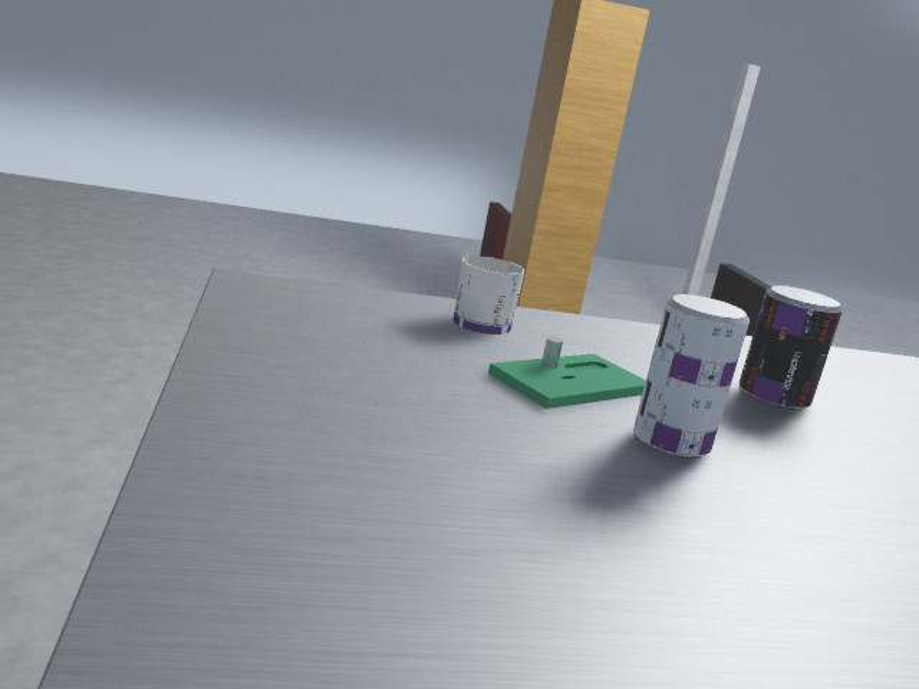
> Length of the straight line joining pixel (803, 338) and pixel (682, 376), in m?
0.226 metres
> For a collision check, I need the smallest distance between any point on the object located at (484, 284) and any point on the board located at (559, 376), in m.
0.092 metres
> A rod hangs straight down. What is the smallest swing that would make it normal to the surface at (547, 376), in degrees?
0 deg
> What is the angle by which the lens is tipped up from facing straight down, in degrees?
72 deg
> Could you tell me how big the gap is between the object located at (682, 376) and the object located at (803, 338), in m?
0.154 metres
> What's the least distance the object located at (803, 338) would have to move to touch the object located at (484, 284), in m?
0.245 metres
